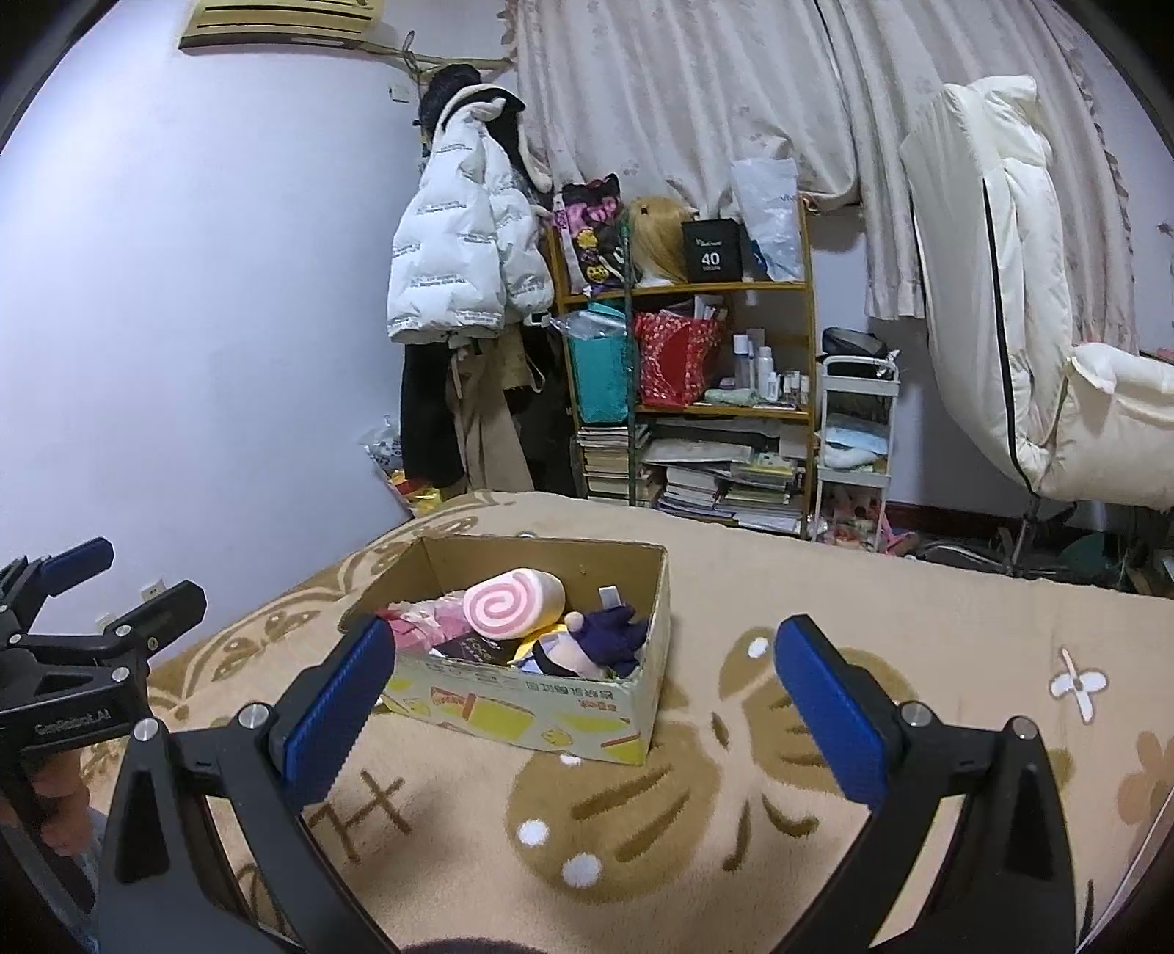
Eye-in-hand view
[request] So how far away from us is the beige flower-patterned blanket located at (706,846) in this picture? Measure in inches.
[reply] Estimated at 8.7in.
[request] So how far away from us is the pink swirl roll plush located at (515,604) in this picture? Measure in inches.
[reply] Estimated at 14.1in.
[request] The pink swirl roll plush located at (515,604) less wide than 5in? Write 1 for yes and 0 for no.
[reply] 1
